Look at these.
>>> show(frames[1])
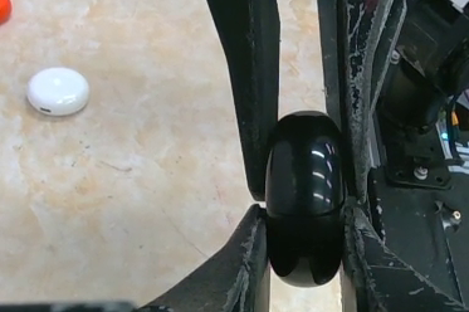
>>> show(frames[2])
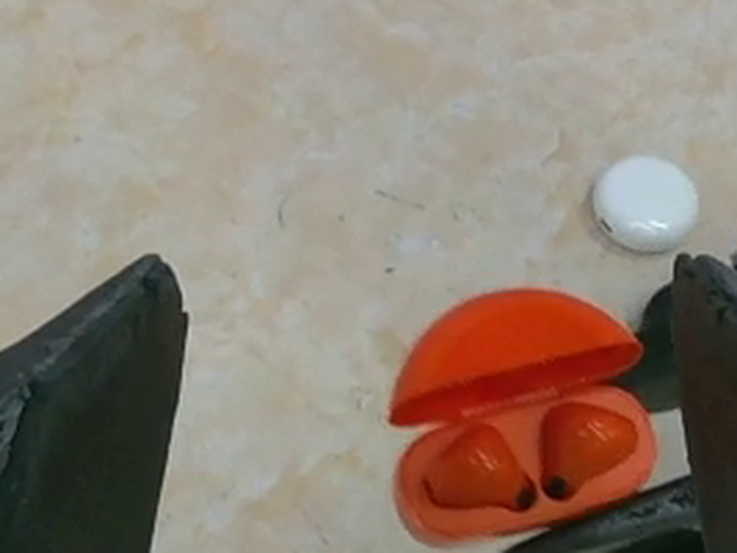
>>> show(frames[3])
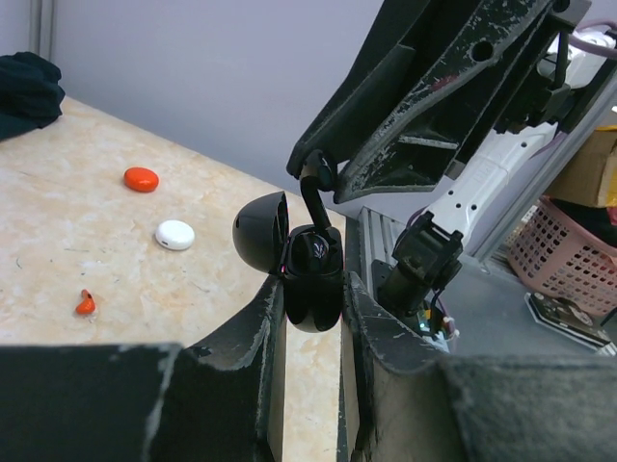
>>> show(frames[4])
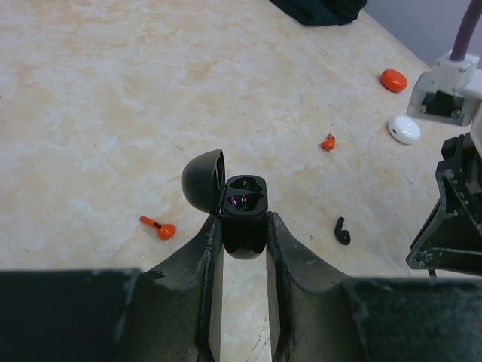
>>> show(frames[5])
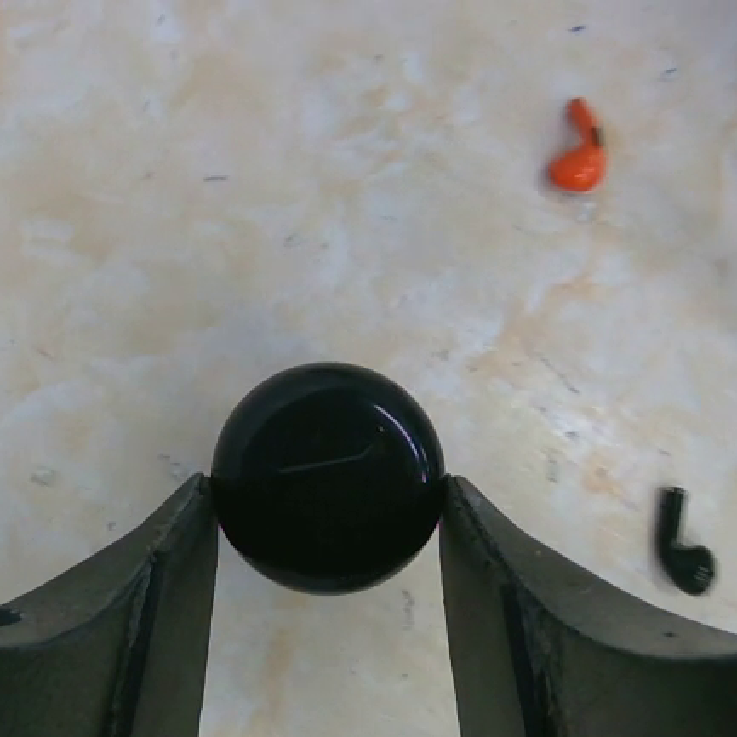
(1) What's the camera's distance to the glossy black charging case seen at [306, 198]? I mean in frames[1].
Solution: The depth is 12.1cm.
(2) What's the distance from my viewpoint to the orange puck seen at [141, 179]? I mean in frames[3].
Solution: Estimated at 55.7cm.
